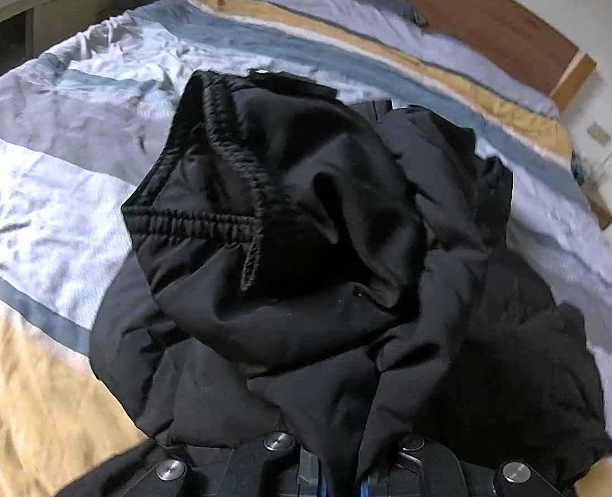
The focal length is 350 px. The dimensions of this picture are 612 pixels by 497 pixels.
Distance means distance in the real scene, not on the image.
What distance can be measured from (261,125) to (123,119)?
46.4cm

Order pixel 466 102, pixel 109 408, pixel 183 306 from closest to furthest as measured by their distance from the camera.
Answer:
pixel 183 306, pixel 109 408, pixel 466 102

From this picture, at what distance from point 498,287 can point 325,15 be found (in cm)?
123.3

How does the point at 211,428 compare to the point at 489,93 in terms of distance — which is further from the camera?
the point at 489,93

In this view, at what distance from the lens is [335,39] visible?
3.431 feet

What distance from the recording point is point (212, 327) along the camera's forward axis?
95mm

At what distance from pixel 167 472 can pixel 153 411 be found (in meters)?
0.072

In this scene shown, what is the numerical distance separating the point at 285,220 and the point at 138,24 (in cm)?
98.6

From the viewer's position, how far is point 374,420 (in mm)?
76

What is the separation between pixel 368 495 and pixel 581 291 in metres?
0.695

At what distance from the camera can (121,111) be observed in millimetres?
469

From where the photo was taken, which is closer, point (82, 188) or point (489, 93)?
point (82, 188)

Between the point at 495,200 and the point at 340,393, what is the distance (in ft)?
1.541

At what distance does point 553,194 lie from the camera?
812 millimetres

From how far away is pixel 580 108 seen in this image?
4.311 feet

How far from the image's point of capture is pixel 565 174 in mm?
1008

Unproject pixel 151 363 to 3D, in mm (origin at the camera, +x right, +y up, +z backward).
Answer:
(-66, -46, -129)

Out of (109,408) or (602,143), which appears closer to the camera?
(109,408)

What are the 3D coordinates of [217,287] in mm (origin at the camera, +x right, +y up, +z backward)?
(-26, -11, -98)

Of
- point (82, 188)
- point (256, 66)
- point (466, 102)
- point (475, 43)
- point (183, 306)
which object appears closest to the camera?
point (183, 306)

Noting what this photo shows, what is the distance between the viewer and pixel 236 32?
2.862 feet

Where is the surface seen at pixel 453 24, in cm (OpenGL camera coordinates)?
(63.5, 106.5, -124.7)

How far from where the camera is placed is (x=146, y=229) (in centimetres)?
10.7
